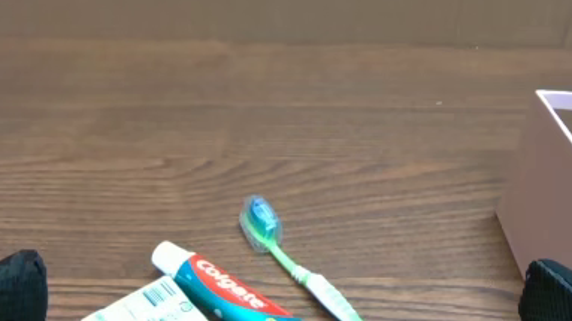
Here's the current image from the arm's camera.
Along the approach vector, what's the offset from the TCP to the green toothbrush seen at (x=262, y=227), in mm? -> 180 mm
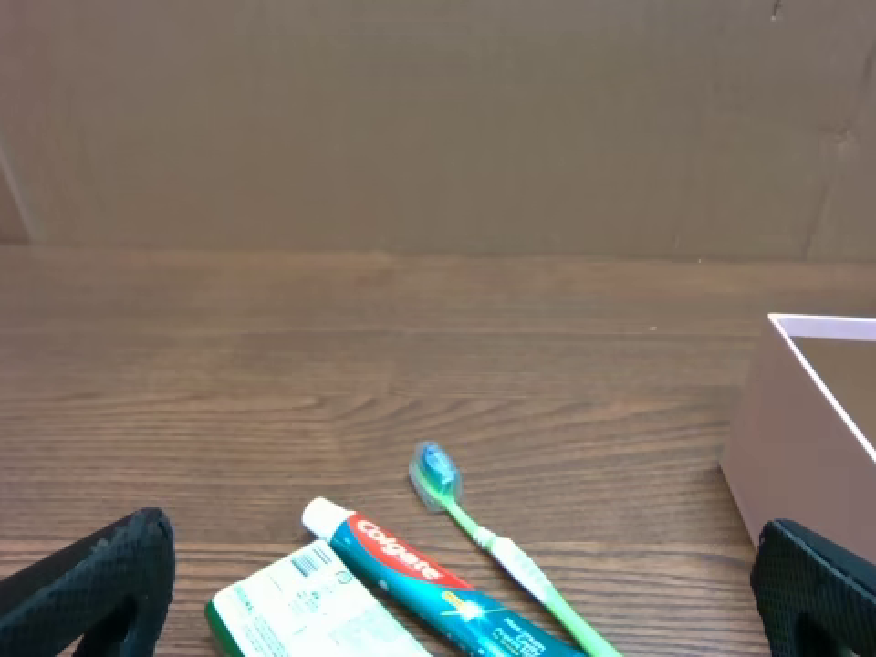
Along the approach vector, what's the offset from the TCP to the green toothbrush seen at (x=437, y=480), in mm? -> 180 mm
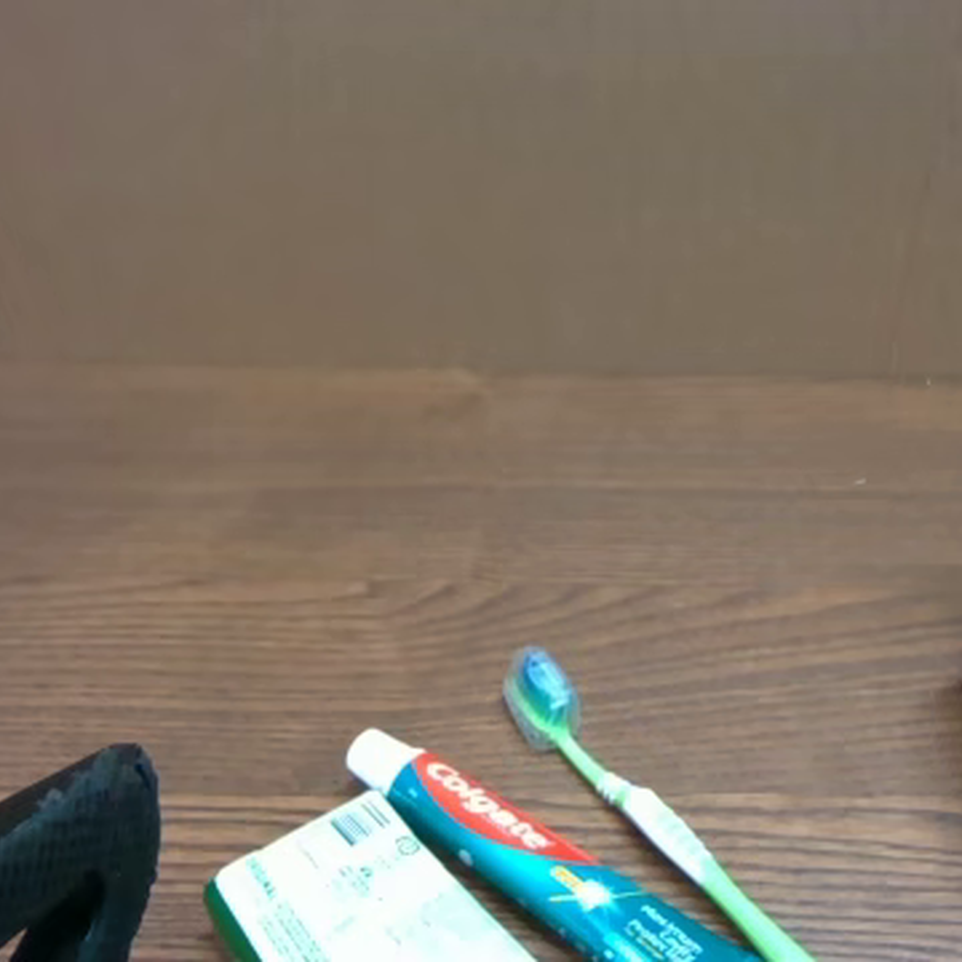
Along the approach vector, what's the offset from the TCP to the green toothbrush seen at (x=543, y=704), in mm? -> 180 mm
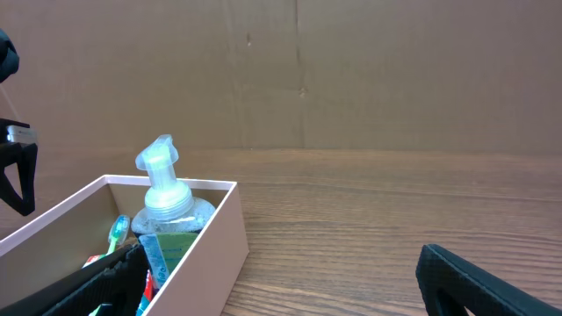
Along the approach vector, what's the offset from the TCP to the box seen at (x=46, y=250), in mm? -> 161 mm
